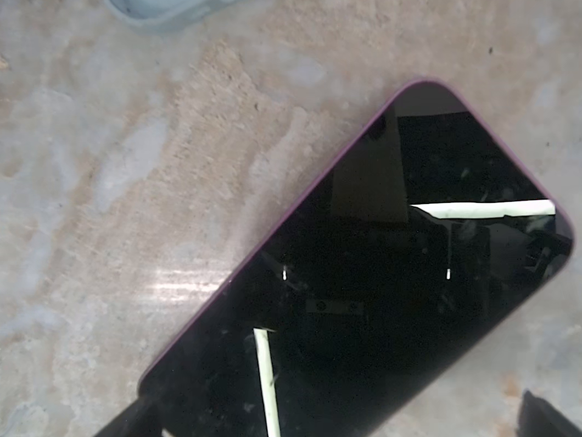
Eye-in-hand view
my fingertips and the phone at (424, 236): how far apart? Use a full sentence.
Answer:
The straight-line distance between the gripper tips and the phone is 5.4 centimeters.
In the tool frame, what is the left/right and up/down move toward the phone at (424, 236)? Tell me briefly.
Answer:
Move the gripper 2.7 centimeters right and 2.9 centimeters up.
